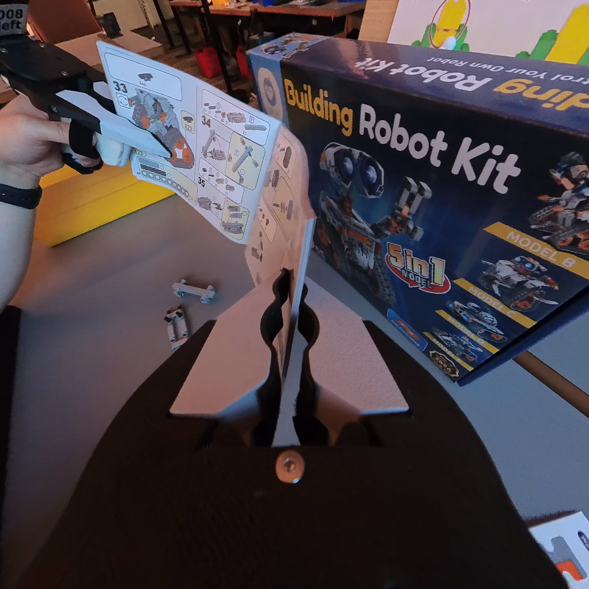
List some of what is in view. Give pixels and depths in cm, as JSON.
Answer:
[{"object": "table", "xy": [111, 286], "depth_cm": 39.9}, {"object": "bin", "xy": [95, 201], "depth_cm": 46.6}, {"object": "kit box", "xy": [446, 197], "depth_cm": 14.4}]

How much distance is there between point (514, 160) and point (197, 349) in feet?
0.498

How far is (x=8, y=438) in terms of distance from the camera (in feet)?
0.916

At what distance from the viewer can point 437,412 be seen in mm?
64

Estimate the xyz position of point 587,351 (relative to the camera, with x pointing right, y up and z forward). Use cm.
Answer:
(29.6, -5.7, 24.9)

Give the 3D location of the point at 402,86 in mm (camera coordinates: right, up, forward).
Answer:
(58, 112, 133)

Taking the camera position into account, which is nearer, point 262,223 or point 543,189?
point 543,189

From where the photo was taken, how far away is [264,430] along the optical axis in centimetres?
24.7

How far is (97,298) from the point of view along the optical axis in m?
0.389

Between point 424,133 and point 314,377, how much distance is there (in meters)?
0.143

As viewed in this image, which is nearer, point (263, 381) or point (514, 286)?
point (263, 381)

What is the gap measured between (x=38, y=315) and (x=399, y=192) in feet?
1.732

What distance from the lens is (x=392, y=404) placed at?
66 millimetres

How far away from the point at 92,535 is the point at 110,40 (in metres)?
2.482

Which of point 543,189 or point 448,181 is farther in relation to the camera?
point 448,181

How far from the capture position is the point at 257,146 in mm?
226

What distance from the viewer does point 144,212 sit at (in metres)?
0.512

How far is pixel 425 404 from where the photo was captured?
6.6cm
